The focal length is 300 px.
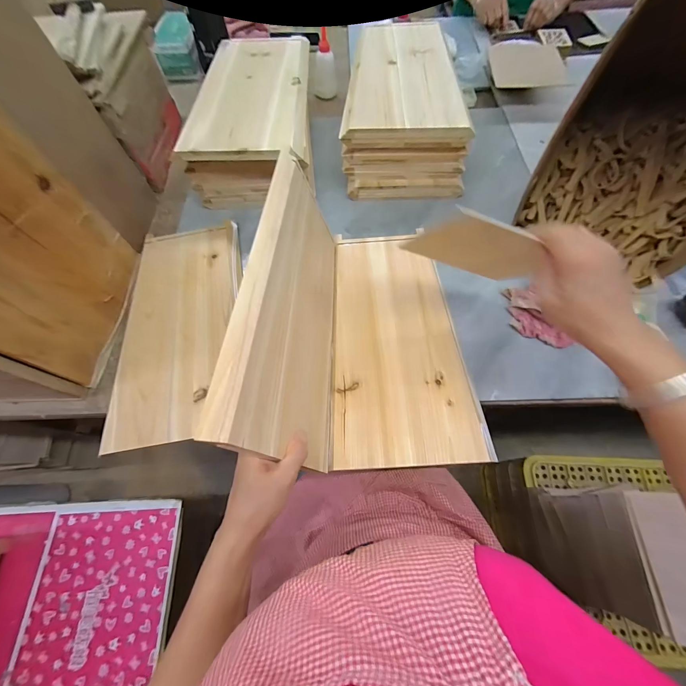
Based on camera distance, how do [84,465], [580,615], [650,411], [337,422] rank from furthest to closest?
[84,465], [337,422], [650,411], [580,615]

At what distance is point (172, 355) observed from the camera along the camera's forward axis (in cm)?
53.1

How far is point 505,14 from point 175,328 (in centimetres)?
125.7

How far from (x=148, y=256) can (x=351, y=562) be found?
65.8 cm

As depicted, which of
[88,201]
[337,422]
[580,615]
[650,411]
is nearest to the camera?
[580,615]

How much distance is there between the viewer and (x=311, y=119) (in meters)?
0.81

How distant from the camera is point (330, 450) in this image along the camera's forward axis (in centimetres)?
44.7

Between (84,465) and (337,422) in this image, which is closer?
(337,422)

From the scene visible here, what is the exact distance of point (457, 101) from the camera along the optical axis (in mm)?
579

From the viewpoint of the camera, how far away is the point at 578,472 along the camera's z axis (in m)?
0.78

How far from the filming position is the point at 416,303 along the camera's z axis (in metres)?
0.55

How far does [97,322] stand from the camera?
535 millimetres

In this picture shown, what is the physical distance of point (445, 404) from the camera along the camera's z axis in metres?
0.47

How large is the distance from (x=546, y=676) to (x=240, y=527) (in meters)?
0.24

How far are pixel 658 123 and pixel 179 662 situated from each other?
923 mm

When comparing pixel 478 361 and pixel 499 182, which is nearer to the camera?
pixel 478 361

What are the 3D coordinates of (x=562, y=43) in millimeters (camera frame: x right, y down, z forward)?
(582, -796, 810)

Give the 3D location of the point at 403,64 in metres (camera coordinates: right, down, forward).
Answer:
(0.129, -0.596, 0.653)

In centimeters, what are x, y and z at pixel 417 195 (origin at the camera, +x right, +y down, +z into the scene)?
(16.6, -32.8, 67.8)

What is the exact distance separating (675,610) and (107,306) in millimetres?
993

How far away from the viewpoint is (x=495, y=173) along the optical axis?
0.71 m

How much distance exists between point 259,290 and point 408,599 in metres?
0.29

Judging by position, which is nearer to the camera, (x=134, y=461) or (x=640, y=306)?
(x=640, y=306)
